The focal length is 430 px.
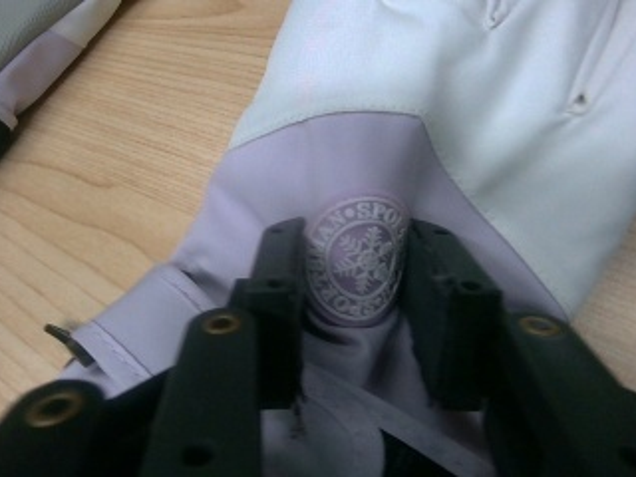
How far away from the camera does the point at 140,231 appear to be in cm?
14.4

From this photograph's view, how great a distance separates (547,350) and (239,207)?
0.071 m

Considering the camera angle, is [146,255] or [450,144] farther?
[146,255]

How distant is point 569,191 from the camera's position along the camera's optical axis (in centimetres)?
9.0

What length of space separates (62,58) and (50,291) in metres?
0.100

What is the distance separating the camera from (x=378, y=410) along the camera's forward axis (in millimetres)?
80

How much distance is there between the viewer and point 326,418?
0.259 ft

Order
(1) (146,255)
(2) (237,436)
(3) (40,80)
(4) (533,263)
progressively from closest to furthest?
(2) (237,436)
(4) (533,263)
(1) (146,255)
(3) (40,80)

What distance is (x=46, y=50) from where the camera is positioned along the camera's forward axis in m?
0.169

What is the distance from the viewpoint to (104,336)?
8.6 cm

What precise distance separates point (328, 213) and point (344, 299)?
0.018 m

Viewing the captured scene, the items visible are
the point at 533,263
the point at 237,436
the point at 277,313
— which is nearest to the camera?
the point at 237,436

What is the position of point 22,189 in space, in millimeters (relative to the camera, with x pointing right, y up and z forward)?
(-114, 19, 163)

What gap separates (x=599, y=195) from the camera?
0.089 m

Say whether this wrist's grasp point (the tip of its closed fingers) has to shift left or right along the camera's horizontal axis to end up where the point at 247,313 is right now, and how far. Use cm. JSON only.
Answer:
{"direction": "left", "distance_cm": 1.8}

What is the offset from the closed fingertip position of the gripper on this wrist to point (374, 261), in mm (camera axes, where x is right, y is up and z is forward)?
(4, 4, -26)

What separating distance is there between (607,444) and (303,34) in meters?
0.097

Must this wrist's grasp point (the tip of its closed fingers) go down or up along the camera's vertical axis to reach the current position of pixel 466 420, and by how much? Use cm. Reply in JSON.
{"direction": "down", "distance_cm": 2.5}

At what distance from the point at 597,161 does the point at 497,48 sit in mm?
31

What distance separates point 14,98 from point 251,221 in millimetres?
128

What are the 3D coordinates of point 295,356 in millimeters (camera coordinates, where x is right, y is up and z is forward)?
(-4, -20, 72)

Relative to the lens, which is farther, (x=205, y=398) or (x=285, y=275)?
(x=285, y=275)

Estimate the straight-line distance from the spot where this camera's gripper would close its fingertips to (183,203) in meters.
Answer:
0.065

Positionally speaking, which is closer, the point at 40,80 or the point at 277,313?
the point at 277,313

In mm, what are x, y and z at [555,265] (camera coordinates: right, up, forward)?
(51, -6, 93)

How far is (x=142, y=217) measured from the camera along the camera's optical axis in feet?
0.481

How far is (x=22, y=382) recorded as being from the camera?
0.130 m
